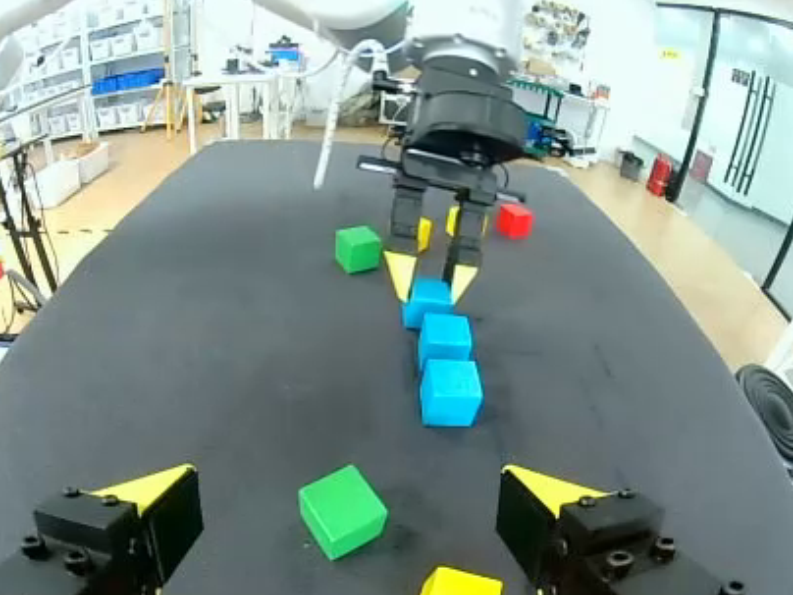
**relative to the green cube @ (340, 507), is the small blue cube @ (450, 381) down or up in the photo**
up

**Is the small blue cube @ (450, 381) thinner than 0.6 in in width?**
nope

